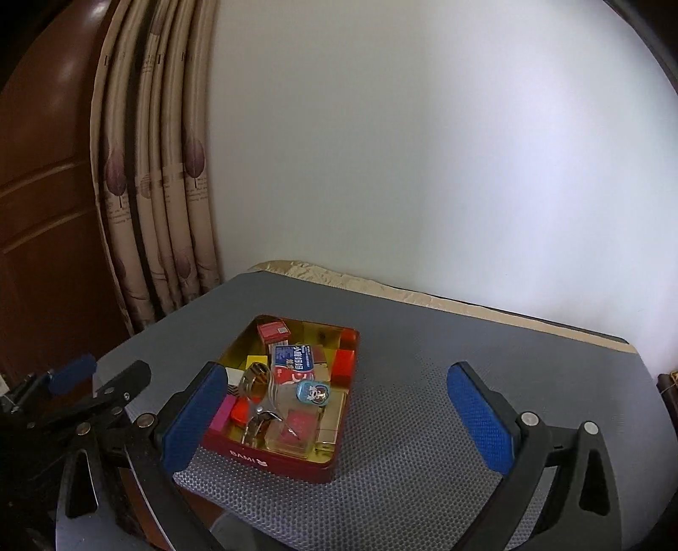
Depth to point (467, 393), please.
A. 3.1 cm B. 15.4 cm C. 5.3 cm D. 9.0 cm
D
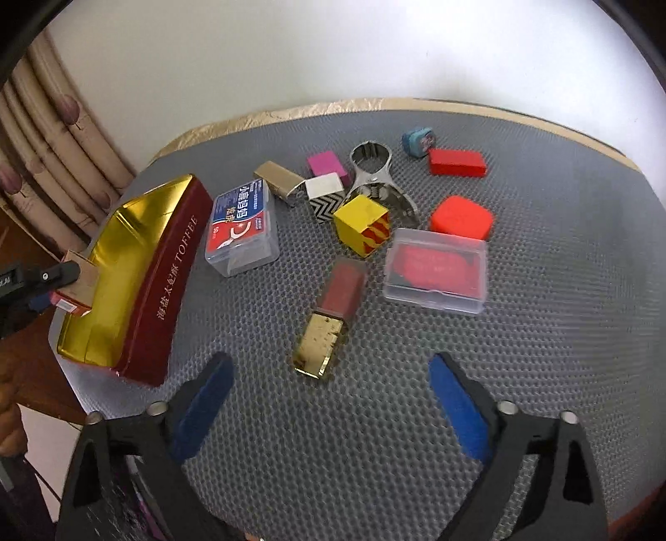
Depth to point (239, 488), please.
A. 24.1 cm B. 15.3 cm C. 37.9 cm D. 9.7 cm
B
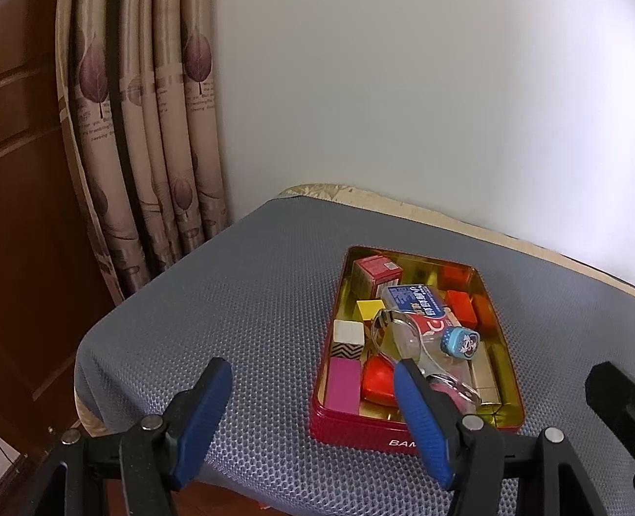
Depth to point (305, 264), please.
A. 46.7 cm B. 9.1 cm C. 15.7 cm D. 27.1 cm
A
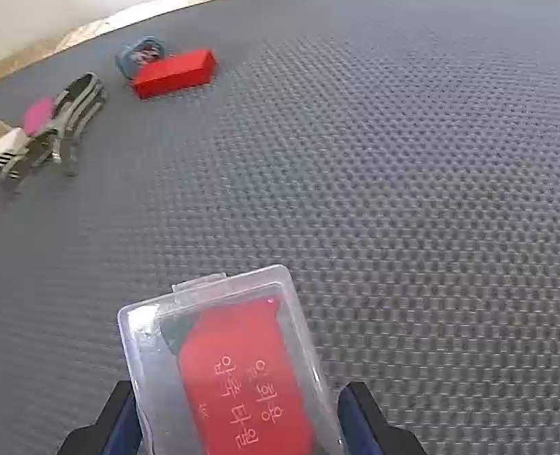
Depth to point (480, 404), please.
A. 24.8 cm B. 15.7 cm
B
